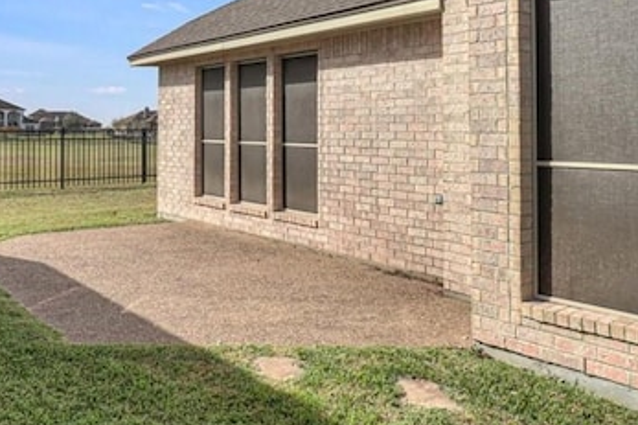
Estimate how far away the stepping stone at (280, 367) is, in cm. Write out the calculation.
Edge pixels: (253, 369), (303, 369)
Actual size ≈ 35.5 cm
Apparent size = 303 - 253 = 50 px
Focal length ≈ 660 px
Depth = focal length × actual size / apparent size = 660 × 35.5 / 50 = 468.6 cm
